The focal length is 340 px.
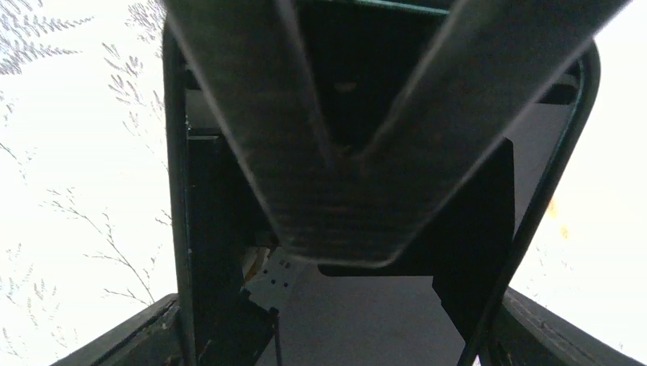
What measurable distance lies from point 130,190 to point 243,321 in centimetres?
16.8

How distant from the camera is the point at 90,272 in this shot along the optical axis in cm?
19.5

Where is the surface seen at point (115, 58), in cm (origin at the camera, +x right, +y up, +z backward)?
(-13.7, 8.2, -22.7)

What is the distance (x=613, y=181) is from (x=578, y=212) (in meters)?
0.060

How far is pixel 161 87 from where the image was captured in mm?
237

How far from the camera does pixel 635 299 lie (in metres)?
0.432

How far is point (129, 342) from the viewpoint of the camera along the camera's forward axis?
0.224 ft

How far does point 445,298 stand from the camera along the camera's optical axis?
0.280 feet

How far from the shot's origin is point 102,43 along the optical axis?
22.6cm

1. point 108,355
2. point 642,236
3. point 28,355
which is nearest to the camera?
point 108,355

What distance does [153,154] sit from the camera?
22.6 cm

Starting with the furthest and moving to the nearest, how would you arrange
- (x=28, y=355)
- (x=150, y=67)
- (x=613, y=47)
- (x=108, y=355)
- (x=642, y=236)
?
(x=642, y=236) > (x=613, y=47) > (x=150, y=67) > (x=28, y=355) > (x=108, y=355)

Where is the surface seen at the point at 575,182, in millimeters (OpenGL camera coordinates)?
(336, 1, -447)

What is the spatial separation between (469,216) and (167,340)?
74mm

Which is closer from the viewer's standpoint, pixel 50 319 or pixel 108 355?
pixel 108 355

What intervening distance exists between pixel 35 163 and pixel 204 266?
0.610 ft

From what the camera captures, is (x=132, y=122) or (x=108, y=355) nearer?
(x=108, y=355)

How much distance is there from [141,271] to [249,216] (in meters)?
0.166

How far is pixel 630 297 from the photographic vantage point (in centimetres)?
43.5

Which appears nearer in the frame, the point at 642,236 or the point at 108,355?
the point at 108,355

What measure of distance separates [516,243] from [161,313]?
0.263 feet

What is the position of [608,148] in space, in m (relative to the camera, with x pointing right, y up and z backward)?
(0.345, 0.042, -0.407)

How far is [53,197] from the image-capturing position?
19.5 centimetres
